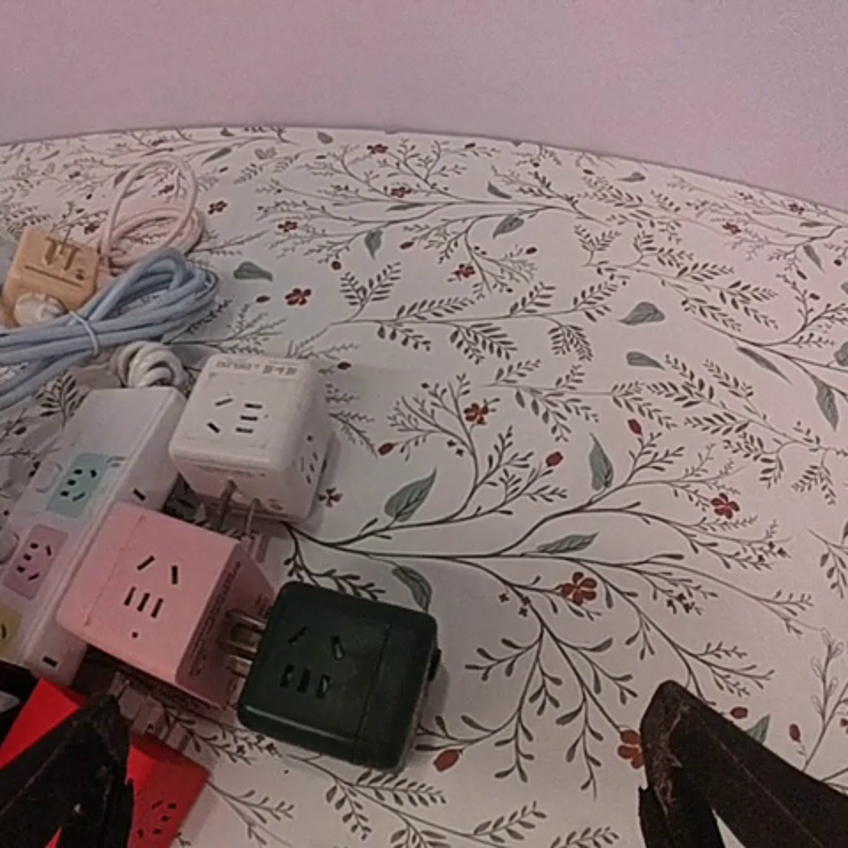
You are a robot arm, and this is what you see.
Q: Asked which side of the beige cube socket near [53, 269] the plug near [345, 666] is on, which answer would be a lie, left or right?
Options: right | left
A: left
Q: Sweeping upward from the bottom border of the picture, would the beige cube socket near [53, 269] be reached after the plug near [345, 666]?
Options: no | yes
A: yes
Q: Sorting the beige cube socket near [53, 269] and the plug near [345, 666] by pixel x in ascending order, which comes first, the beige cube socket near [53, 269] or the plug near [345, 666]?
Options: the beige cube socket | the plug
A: the beige cube socket
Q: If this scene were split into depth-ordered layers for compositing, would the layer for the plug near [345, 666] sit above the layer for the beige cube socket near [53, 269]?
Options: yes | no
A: yes
